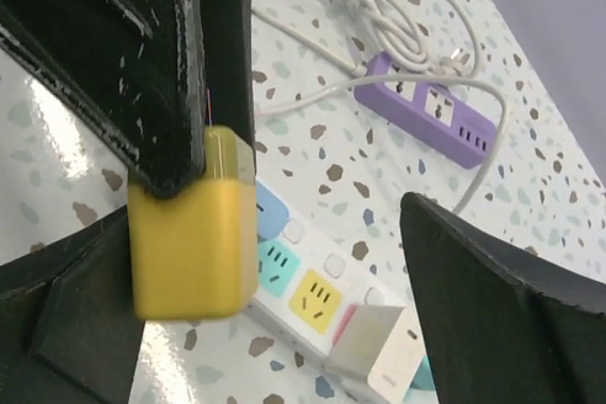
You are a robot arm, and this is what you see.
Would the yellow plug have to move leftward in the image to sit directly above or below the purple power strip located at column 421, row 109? No.
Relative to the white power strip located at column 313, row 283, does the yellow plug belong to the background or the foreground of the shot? The foreground.
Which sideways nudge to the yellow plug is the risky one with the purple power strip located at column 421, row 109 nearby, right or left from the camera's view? Right.
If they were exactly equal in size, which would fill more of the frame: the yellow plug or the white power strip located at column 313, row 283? The yellow plug.
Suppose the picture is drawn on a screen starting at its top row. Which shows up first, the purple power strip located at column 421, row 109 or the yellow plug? The purple power strip.
